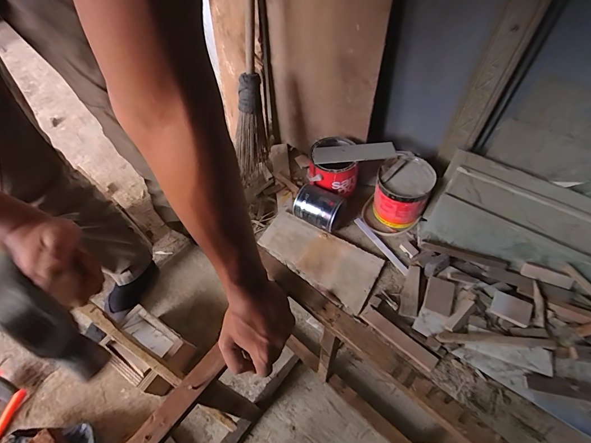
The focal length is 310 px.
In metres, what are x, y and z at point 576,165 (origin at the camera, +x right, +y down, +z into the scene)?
(0.640, -0.127, 0.713)

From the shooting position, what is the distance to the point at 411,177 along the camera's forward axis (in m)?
0.857

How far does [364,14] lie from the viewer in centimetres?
74.8

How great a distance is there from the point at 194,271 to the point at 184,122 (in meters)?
0.749

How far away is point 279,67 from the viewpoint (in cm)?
97.7

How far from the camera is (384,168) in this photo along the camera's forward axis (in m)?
0.867

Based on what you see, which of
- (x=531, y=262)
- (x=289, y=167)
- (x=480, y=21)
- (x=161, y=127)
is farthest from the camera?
(x=289, y=167)

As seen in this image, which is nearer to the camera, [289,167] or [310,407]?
[310,407]

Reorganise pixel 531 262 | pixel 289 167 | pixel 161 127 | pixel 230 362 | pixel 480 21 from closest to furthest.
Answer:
pixel 161 127 → pixel 230 362 → pixel 480 21 → pixel 531 262 → pixel 289 167

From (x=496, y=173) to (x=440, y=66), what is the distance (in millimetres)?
299

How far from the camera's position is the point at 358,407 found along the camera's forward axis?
671 mm

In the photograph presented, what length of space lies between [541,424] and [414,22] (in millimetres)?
939

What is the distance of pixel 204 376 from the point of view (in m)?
0.381

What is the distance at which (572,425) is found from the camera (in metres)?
0.647

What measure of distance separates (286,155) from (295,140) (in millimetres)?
62

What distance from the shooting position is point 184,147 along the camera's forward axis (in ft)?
0.723

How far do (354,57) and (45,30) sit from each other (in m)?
0.655

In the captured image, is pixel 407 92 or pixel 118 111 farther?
pixel 407 92

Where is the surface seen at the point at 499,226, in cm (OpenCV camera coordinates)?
(52.5, 1.2, 80.5)

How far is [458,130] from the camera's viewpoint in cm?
80.2

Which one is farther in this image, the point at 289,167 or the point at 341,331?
the point at 289,167

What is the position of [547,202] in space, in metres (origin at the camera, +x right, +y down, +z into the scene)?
(0.605, -0.046, 0.750)

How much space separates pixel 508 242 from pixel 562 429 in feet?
1.335
